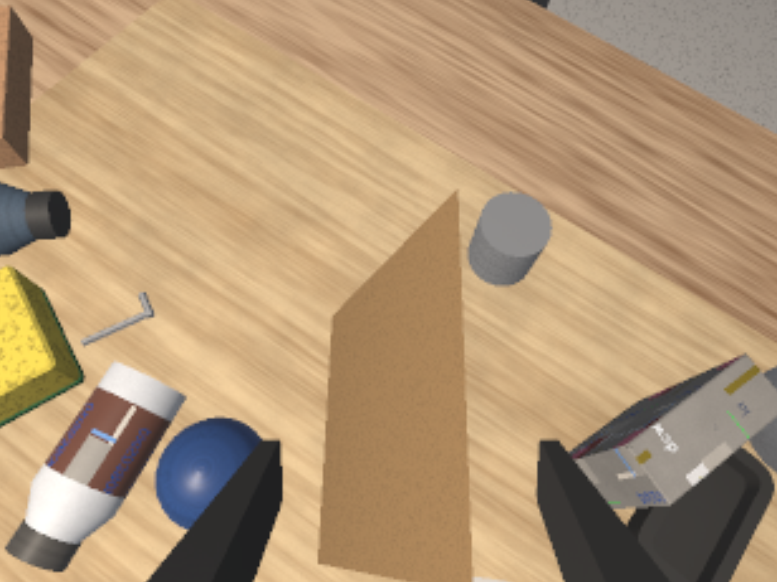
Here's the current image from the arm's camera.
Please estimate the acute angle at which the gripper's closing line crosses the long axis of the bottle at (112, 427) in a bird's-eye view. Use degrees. approximately 67°
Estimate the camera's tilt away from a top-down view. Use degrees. approximately 21°
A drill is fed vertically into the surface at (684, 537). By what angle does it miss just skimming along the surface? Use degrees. approximately 90°
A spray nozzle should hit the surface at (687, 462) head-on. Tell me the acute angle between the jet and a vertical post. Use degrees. approximately 0°
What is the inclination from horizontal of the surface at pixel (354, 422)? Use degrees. approximately 71°
